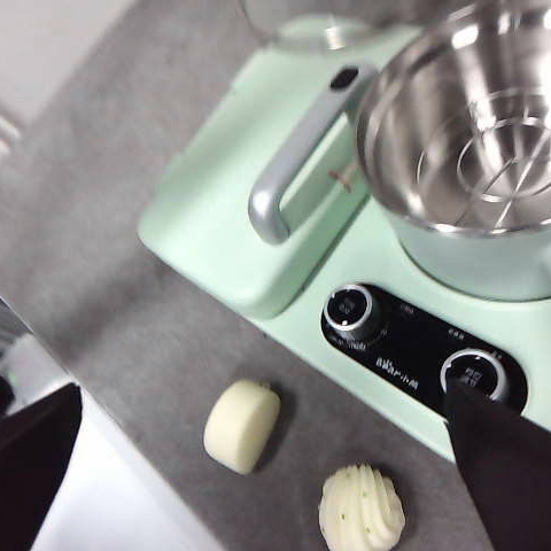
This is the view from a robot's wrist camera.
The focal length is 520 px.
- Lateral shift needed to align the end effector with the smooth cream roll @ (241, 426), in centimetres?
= left: 1.6
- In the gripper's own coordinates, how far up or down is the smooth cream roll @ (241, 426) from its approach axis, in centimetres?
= down: 16.2
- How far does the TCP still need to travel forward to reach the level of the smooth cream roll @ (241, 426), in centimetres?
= 20.0
